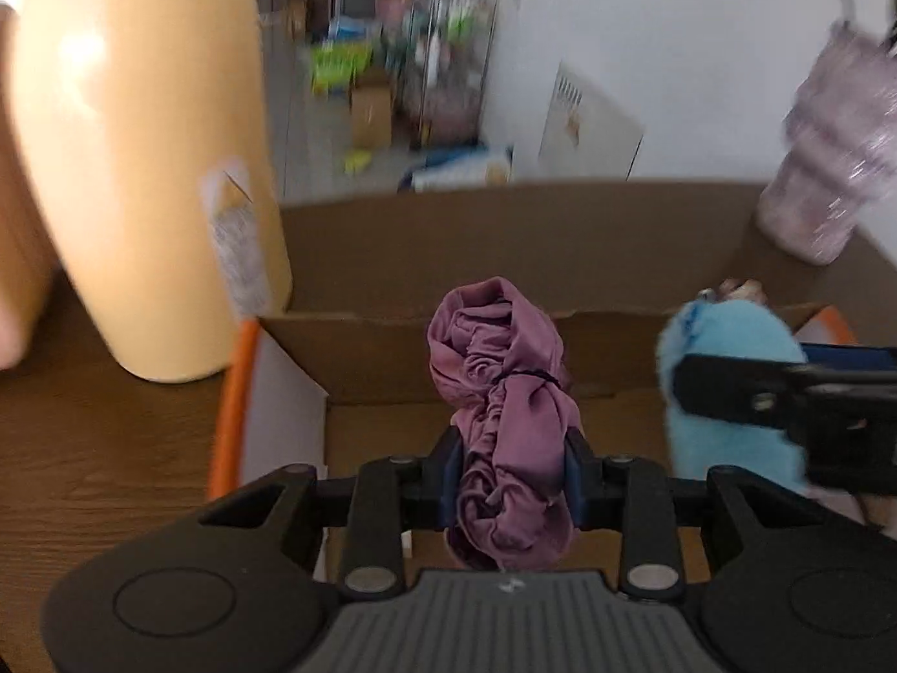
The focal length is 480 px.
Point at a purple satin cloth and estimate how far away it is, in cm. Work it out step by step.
Pixel: (486, 331)
Opposite edges: (459, 429), (579, 417)
Apparent span = √((579 − 459)² + (429 − 417)²) = 121 px
Real span ≈ 3.6 cm
Depth = focal length × real span / apparent span = 480 × 3.6 / 121 = 14.3 cm
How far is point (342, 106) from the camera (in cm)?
211.3
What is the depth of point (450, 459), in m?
0.12
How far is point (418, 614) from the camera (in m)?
0.05
